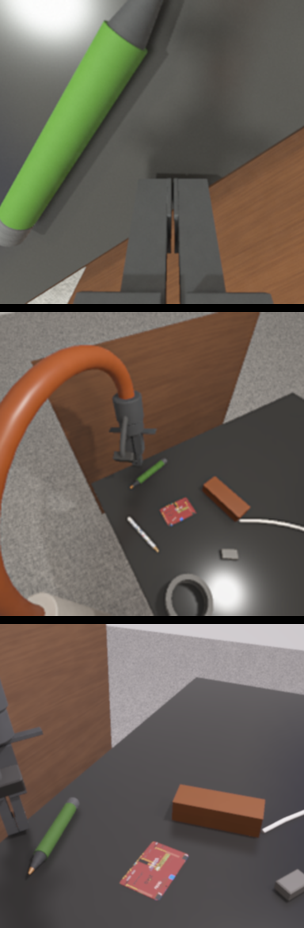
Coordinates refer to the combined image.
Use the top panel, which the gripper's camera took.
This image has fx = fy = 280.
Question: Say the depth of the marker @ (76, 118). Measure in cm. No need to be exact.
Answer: ~11 cm

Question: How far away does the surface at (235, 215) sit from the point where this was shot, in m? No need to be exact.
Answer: ~0.63 m

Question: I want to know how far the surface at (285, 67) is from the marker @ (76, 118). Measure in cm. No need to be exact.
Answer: ~8 cm

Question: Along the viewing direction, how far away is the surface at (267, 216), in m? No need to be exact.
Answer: ~0.55 m

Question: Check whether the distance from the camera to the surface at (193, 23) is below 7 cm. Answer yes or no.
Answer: no

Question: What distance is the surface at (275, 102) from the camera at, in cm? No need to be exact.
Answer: ~11 cm

